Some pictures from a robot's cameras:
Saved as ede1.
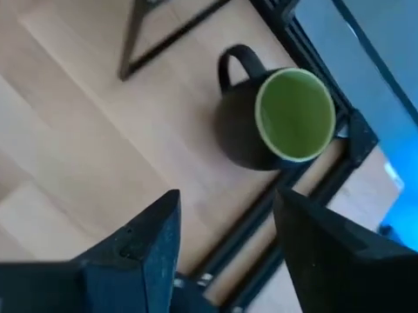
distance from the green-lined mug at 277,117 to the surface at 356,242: 24.4 cm
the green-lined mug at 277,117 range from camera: 30.1 cm
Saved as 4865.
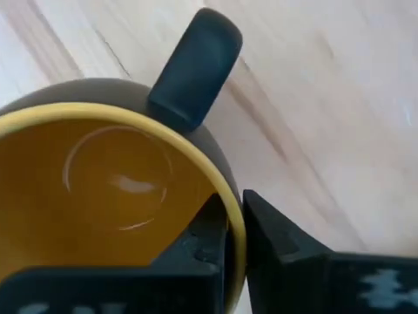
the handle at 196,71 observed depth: 8.3 cm
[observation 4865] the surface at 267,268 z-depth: 6.8 cm
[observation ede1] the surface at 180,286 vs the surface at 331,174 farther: the surface at 331,174
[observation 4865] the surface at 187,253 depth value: 6.1 cm
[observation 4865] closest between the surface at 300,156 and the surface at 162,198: the surface at 162,198
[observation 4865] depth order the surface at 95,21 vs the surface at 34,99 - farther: the surface at 95,21
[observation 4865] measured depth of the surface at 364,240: 18.7 cm
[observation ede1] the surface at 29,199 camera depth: 25.9 cm
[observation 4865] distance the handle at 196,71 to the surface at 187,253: 5.1 cm
